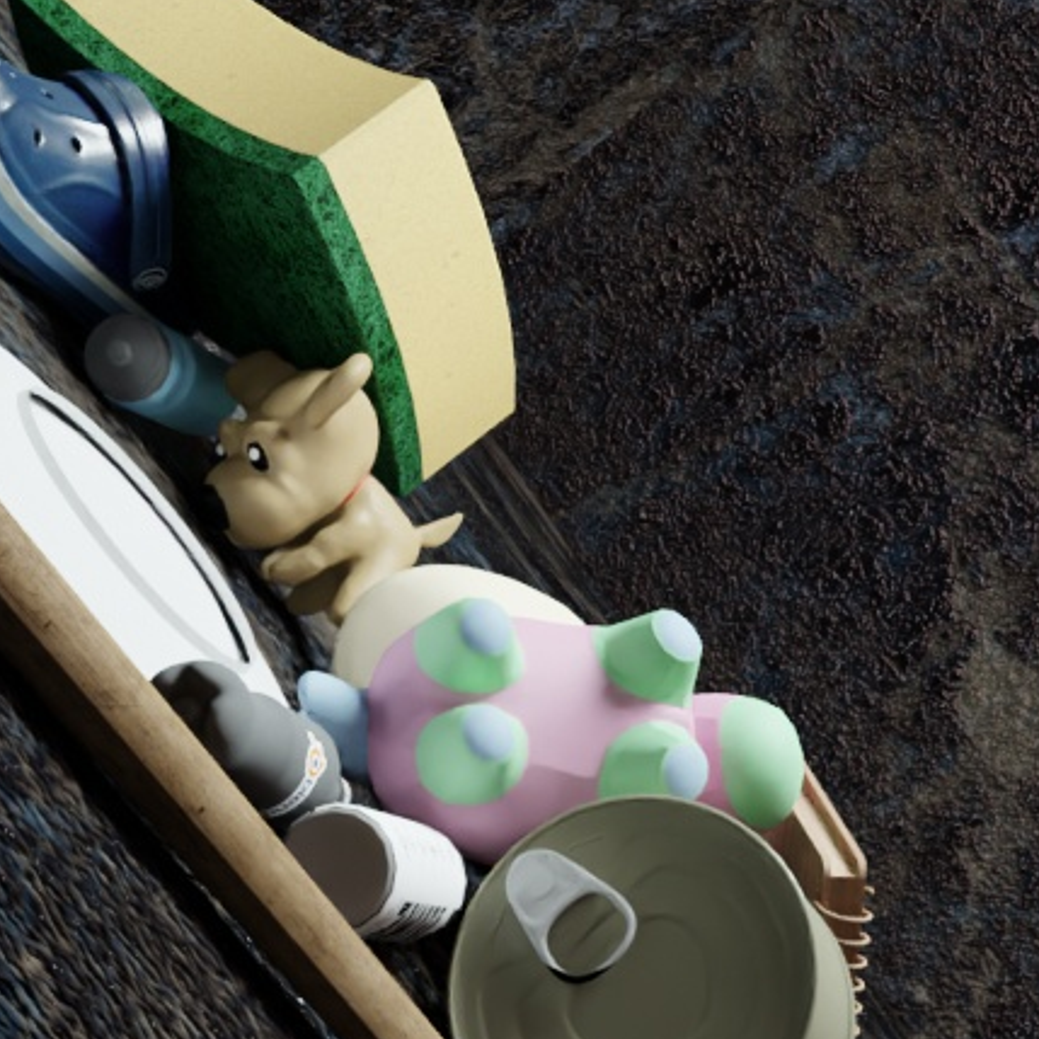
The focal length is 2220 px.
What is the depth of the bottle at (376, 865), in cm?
73.3
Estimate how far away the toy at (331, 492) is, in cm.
97.6
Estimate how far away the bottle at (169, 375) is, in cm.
99.0
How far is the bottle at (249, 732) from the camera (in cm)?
69.5
